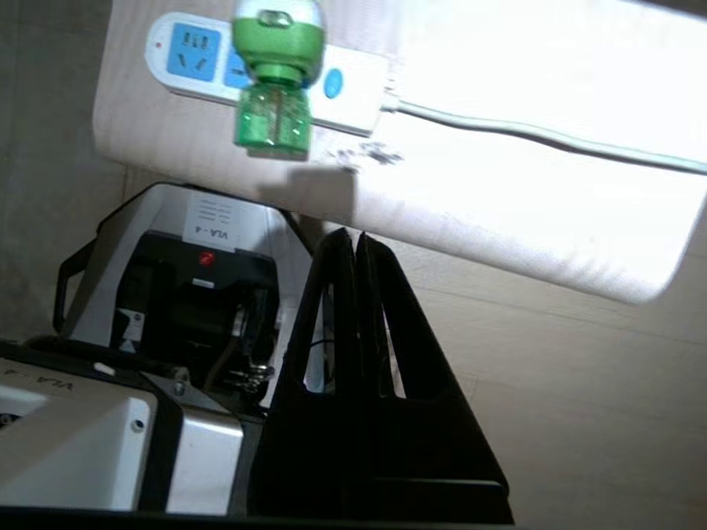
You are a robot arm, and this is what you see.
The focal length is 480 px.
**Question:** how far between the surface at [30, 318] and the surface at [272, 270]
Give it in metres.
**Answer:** About 0.719m

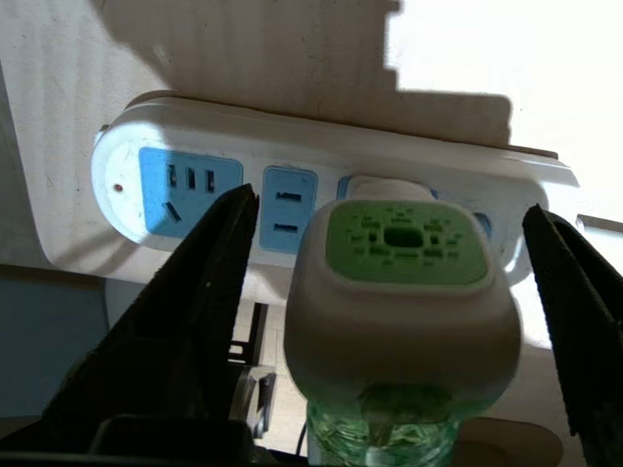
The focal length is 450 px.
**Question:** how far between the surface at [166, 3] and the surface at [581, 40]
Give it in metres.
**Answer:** About 0.154m

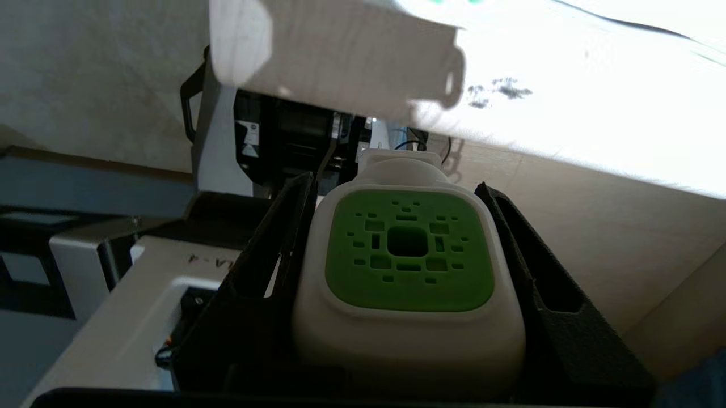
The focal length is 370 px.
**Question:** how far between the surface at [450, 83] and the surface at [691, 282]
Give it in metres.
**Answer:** About 1.711m

